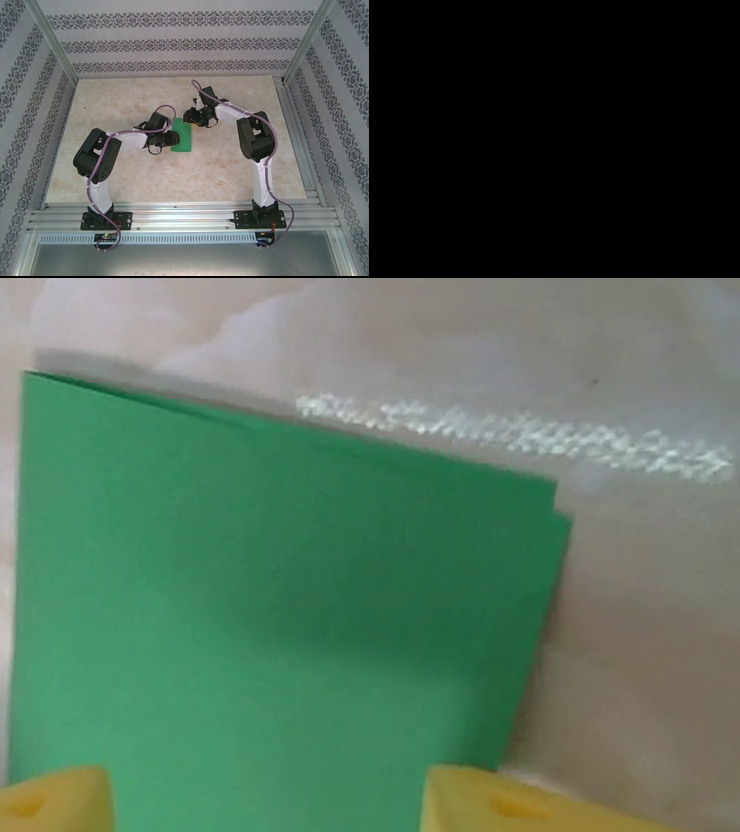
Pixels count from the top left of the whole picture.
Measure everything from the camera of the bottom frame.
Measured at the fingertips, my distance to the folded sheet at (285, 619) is 3.0 centimeters.
